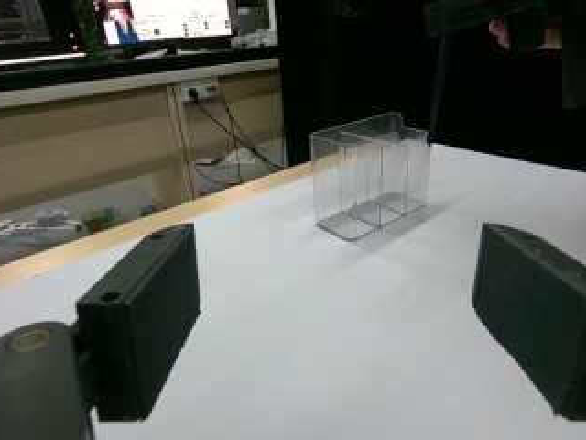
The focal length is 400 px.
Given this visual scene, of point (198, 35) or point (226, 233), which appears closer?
point (226, 233)

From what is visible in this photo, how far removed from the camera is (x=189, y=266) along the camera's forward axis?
0.09 meters

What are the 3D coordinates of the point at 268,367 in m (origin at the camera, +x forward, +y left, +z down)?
(0.261, 0.016, 0.097)

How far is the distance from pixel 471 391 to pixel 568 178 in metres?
0.40

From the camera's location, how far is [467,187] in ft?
1.63

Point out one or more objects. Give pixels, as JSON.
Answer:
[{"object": "clear organiser", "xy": [370, 173]}]

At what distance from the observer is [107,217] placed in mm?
1900

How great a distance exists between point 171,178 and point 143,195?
460 millimetres

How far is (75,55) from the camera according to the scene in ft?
5.45

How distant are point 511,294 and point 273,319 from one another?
235 mm

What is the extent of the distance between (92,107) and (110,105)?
0.06 metres

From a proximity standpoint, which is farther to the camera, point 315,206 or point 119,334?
point 315,206

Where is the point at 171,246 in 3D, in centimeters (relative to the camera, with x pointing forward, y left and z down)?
(8.5, 2.6, 0.6)

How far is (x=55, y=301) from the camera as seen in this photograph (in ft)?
1.12

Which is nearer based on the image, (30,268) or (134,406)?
(134,406)

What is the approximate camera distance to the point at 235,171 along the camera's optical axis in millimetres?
1931

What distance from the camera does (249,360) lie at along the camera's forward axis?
0.27m

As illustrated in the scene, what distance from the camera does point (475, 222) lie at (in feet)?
1.36
